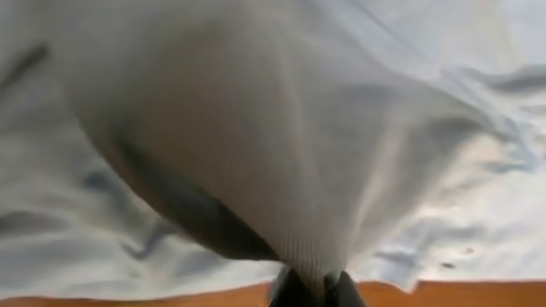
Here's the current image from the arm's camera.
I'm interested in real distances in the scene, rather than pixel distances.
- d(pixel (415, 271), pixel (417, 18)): 15.2cm
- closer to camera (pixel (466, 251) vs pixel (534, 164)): Pixel (534, 164)
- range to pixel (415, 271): 22.8cm
